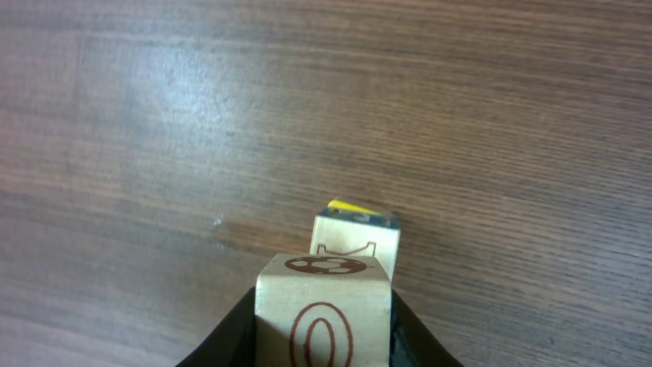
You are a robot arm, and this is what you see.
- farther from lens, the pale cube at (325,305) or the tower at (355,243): the tower
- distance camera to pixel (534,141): 0.16 metres
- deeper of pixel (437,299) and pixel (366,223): pixel (437,299)
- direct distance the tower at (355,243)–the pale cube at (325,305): 0.04 metres
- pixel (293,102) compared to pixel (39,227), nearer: pixel (293,102)
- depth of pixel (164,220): 0.19 metres
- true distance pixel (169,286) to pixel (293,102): 0.13 metres
